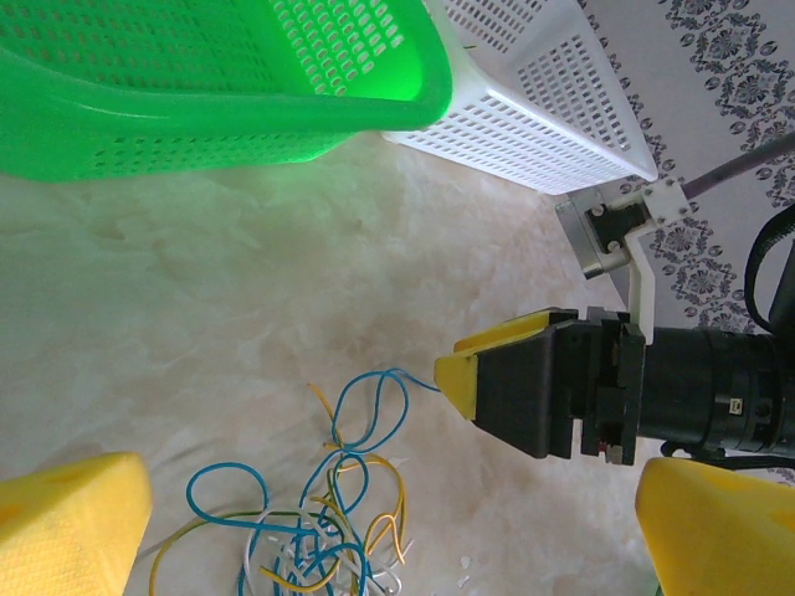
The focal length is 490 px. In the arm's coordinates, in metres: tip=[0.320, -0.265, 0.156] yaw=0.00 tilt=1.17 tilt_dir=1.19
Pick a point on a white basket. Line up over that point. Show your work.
White basket: at (544, 123)
Spot straight below the gripper: (147, 541)
Gap right in the image ≈ 0.164 m
Gap up in the image ≈ 0.272 m
Image right, in the arm's axes = (cos(yaw), sin(yaw)) = (cos(0.00), sin(0.00)) = (1.000, 0.000)
Image up, in the arm's axes = (-sin(yaw), cos(yaw)) = (0.000, 1.000)
Move = gap right × image right + gap up × image up = 0.164 × (1.000, 0.000) + 0.272 × (0.000, 1.000) = (0.164, 0.272) m
Target = tip + move = (0.320, -0.265) + (0.164, 0.272) = (0.484, 0.007) m
Length of the move = √(0.164² + 0.272²) = 0.318 m
Lined up before moving (within 0.02 m)? 0.318 ≥ 0.02, so no
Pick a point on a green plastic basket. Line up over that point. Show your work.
Green plastic basket: at (304, 58)
Spot straight below the gripper: (147, 541)
Gap right in the image ≈ 0.014 m
Gap up in the image ≈ 0.291 m
Image right, in the arm's axes = (cos(yaw), sin(yaw)) = (cos(0.00), sin(0.00)) = (1.000, 0.000)
Image up, in the arm's axes = (-sin(yaw), cos(yaw)) = (0.000, 1.000)
Move = gap right × image right + gap up × image up = 0.014 × (1.000, 0.000) + 0.291 × (0.000, 1.000) = (0.014, 0.291) m
Target = tip + move = (0.320, -0.265) + (0.014, 0.291) = (0.334, 0.026) m
Length of the move = √(0.014² + 0.291²) = 0.291 m
Lined up before moving (within 0.02 m)? 0.291 ≥ 0.02, so no
